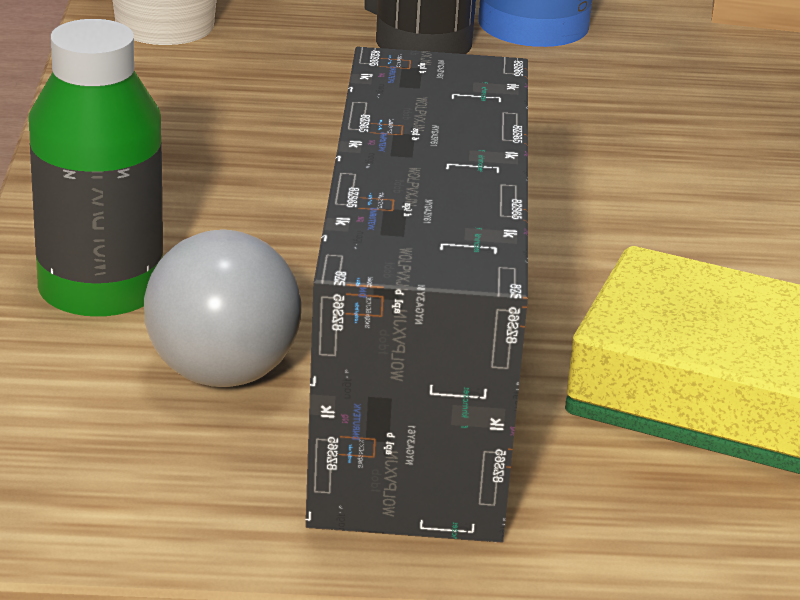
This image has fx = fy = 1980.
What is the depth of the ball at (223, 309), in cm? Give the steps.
Real size: about 5.5 cm
Endpoints: (223, 230), (223, 386)
Size in the image = 386 - 230 = 156 px
Depth = focal length * real size / size in the image = 1980 * 5.5 / 156 = 69.8 cm
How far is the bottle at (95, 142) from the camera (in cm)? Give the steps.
Real size: about 11.3 cm
Endpoints: (91, 19), (101, 315)
Size in the image = sqrt((101 - 91)^2 + (315 - 19)^2) = 296 px
Depth = focal length * real size / size in the image = 1980 * 11.3 / 296 = 75.6 cm
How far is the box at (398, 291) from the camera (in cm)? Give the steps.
Real size: about 6.6 cm
Endpoints: (313, 286), (527, 301)
Size in the image = sqrt((527 - 313)^2 + (301 - 286)^2) = 215 px
Depth = focal length * real size / size in the image = 1980 * 6.6 / 215 = 60.8 cm
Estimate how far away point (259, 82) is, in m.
0.937
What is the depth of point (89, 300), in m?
0.754
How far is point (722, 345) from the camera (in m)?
0.701
